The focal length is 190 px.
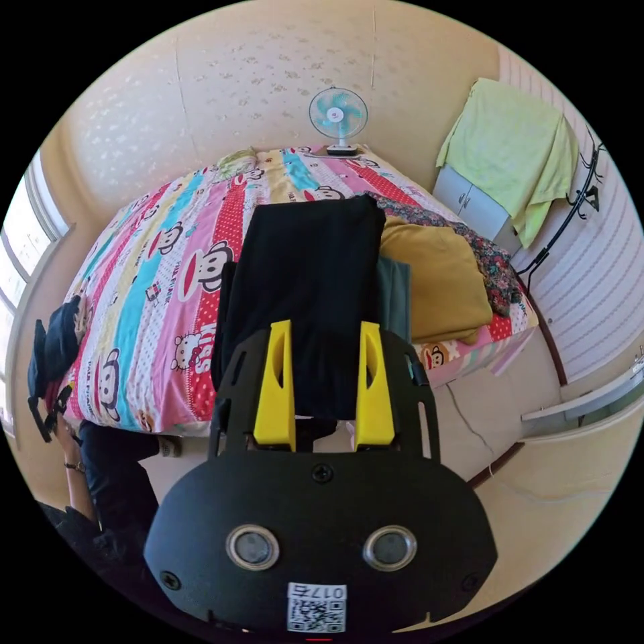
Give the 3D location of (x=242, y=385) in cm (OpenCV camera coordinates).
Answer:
(-3.5, 2.5, 7.6)

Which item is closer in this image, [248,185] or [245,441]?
[245,441]

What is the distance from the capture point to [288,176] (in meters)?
0.613

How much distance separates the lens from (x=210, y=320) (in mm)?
320

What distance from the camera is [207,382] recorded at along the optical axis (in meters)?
0.266

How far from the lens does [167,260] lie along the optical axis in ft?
1.404

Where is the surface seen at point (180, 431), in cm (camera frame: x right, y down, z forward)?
(-26.8, 19.2, 26.0)

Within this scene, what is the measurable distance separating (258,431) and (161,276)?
0.579 meters

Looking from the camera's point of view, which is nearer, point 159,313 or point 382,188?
point 159,313

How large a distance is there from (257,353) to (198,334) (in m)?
0.293

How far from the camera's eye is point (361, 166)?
653 millimetres

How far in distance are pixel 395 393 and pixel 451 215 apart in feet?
2.239

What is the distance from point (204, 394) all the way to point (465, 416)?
3.621ft

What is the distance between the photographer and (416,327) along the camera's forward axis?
0.270m

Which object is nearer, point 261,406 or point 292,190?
point 261,406

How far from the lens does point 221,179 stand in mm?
678

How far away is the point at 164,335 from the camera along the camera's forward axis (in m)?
0.306

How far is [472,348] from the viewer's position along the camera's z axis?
0.282 metres

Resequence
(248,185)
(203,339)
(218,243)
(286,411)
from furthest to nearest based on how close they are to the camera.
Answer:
(248,185), (218,243), (203,339), (286,411)

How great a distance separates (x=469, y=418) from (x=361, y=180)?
1.215m

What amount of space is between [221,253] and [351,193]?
1.470ft

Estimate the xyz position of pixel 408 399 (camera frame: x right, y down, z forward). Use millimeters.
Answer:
(36, 29, 71)

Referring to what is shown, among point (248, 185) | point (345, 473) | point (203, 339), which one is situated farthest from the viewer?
point (248, 185)
